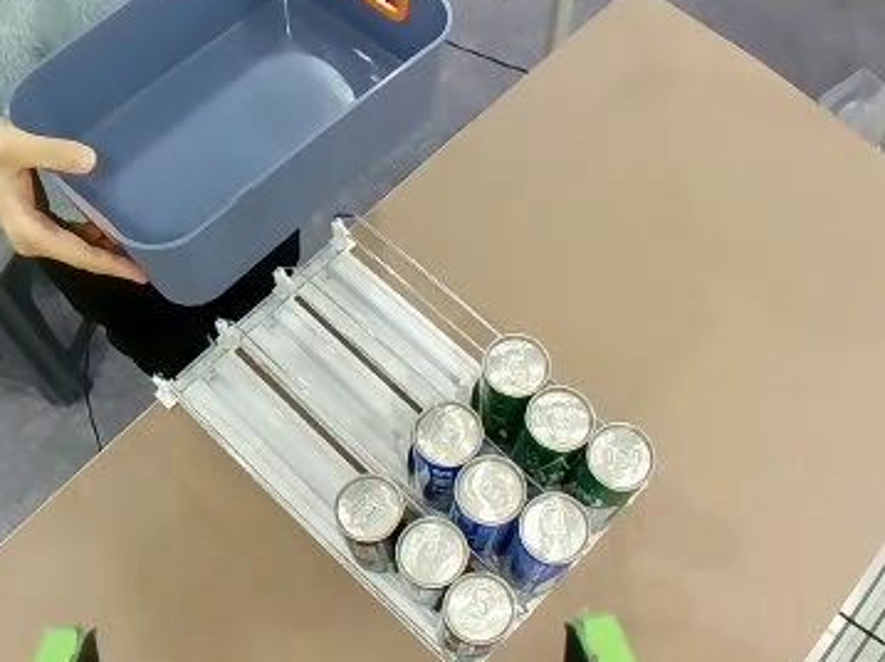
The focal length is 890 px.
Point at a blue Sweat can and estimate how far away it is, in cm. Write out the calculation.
Position in the image: (488, 500)
Edge pixels: (457, 491), (518, 518)
Size in the image = sqrt((518 - 457)**2 + (518 - 491)**2) = 67 px
True size ~ 4.7 cm
Depth = focal length * true size / size in the image = 890 * 4.7 / 67 = 62.4 cm
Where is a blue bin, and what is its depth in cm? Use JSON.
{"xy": [263, 75], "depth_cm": 69.9}
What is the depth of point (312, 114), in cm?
68.4
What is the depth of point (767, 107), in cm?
90.6
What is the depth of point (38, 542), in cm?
77.4
